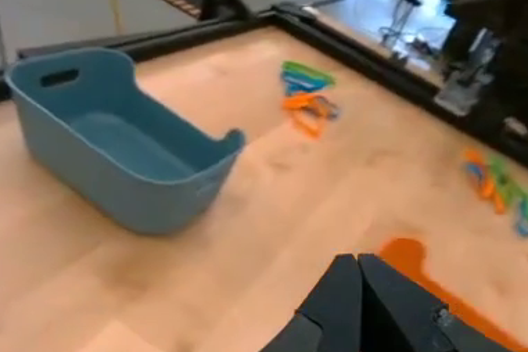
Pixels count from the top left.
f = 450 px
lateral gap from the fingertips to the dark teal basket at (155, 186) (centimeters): left 10
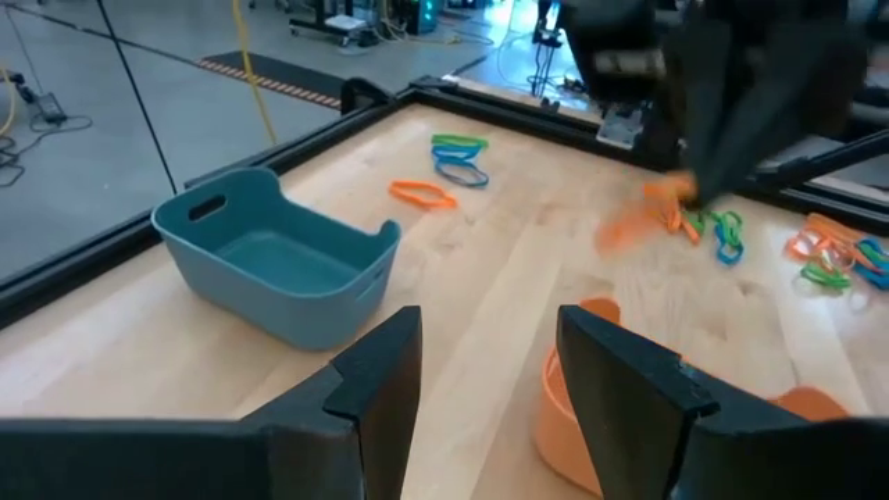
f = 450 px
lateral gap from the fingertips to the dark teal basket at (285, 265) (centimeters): left 14
